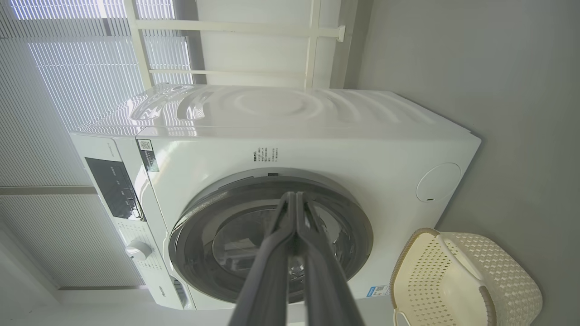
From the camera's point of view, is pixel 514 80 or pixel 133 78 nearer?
pixel 514 80

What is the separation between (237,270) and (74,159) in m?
1.272

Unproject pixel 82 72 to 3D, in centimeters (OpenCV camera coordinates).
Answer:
(-95.2, -40.8, 98.8)

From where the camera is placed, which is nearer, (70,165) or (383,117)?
(383,117)

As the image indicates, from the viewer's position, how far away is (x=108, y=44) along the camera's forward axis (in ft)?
3.104

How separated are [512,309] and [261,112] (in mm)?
534

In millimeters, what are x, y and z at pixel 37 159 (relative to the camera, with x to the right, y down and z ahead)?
(-1392, -9, 1169)

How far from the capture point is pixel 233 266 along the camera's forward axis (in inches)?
22.83

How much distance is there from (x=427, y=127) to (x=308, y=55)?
2.416ft

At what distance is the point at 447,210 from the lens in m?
0.535

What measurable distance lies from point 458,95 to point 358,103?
0.224 m

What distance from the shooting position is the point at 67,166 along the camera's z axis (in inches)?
47.56

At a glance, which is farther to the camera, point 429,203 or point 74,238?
point 74,238

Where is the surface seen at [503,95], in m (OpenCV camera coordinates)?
(0.394, -0.120, 0.394)

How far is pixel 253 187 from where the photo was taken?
15.24 inches

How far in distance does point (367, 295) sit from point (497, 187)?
48.3 cm

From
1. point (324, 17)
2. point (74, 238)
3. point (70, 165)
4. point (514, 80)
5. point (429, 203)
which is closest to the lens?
point (514, 80)

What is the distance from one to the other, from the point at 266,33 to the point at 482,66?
82.5 cm

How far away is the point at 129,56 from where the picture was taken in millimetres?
977

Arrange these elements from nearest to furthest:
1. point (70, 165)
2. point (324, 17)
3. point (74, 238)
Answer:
1. point (324, 17)
2. point (70, 165)
3. point (74, 238)

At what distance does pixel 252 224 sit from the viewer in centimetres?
49.0

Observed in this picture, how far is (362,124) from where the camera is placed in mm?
461

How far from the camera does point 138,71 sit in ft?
3.279
